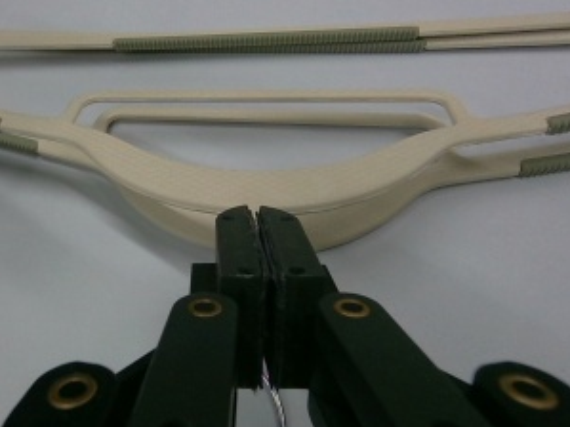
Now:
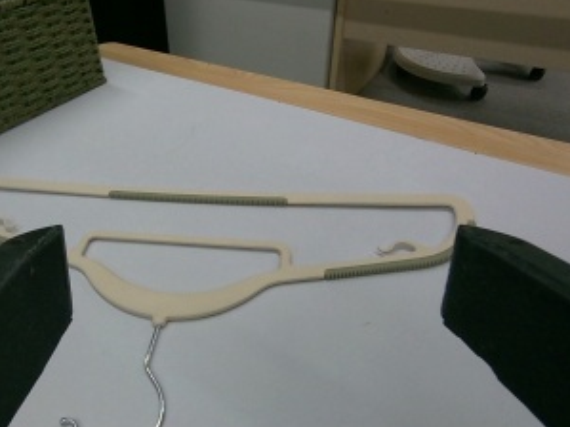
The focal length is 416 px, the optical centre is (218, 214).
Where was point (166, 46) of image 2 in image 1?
out of view
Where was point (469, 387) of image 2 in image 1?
out of view
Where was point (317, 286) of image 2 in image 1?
[507, 187]
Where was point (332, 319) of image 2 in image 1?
[550, 247]
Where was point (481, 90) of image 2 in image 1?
out of view
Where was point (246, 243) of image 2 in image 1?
[371, 116]
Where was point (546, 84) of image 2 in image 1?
out of view
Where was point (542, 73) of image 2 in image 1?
out of view
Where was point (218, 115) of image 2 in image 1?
out of view
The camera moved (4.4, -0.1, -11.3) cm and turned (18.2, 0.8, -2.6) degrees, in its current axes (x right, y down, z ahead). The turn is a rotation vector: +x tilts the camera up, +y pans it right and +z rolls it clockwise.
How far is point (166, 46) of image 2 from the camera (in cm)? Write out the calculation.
In image 1: out of view, so can't triangulate
Depth by eye ≈ 179.9 cm
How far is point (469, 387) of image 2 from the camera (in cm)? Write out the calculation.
In image 1: out of view, so can't triangulate
Depth by eye ≈ 20.9 cm
